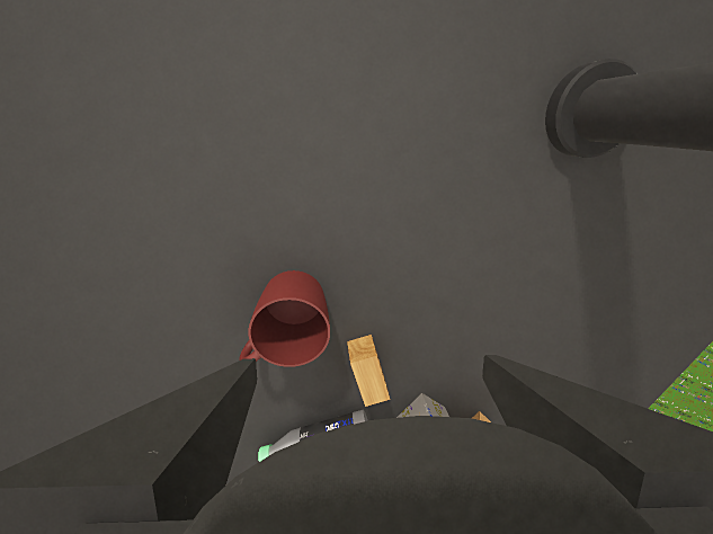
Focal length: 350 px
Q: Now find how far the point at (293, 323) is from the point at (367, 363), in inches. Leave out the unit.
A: 4
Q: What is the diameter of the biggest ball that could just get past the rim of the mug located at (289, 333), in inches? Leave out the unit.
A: 3
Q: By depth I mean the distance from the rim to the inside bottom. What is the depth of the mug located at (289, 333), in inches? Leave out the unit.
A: 3
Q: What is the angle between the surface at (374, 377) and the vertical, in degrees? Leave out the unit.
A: 90
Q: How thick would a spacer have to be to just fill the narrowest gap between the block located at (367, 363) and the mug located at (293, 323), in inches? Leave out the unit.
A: 2
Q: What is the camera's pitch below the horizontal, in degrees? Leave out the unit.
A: 67
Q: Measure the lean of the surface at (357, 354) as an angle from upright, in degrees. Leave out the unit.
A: 1
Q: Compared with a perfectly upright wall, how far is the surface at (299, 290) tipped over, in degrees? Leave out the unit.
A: 2
